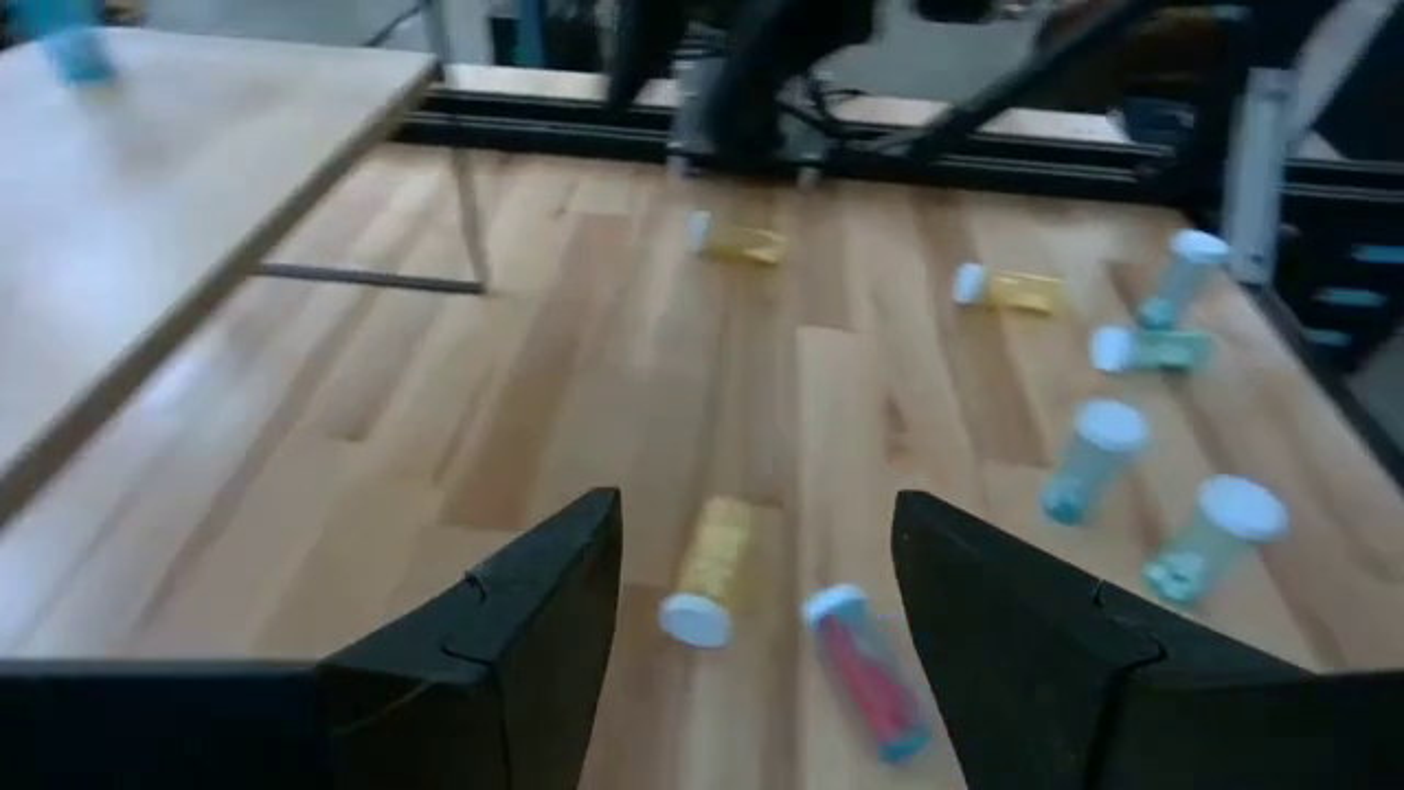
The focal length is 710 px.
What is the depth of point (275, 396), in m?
0.38
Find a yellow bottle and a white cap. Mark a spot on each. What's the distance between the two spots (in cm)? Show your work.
Yellow bottle: pixel (694, 613), depth ~ 28.0 cm
White cap: pixel (1240, 505), depth ~ 27.7 cm
Offset in the image plane ~ 22.0 cm
Depth offset = 28.0 - 27.7 = 0.3 cm
Straight-line distance = sqrt(offset in the image plane**2 + depth offset**2) = sqrt(22.0**2 + 0.3**2) = 22.0 cm
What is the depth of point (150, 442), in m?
0.35
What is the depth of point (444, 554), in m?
0.32
